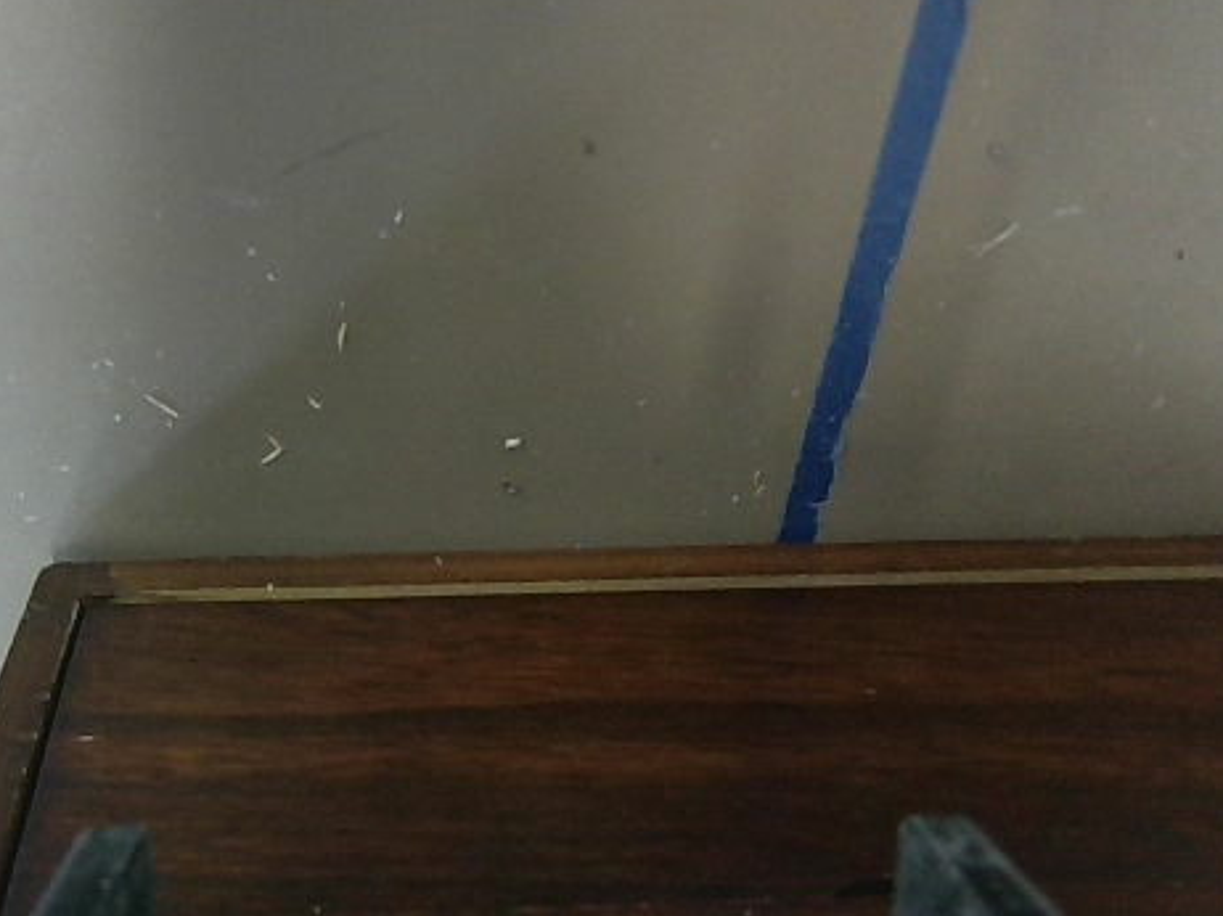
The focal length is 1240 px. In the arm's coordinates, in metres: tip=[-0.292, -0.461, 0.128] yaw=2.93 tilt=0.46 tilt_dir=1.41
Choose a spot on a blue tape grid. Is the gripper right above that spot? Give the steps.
Blue tape grid: at (872, 255)
Where the gripper would land: (476, 328)
Gap right in the image ≈ 0.082 m
Gap up in the image ≈ 0.014 m
Image right, in the arm's axes = (cos(yaw), sin(yaw)) = (cos(2.93), sin(2.93)) = (-0.978, 0.210)
Image up, in the arm's axes = (-sin(yaw), cos(yaw)) = (-0.210, -0.978)
Move = gap right × image right + gap up × image up = 0.082 × (-0.978, 0.210) + 0.014 × (-0.210, -0.978) = (-0.083, 0.004) m
Target = tip + move = (-0.292, -0.461) + (-0.083, 0.004) = (-0.375, -0.457) m
Distance to move = √((-0.083)² + 0.004²) = 0.083 m
Lined up (within 0.02 m)? 0.083 ≥ 0.02, so no
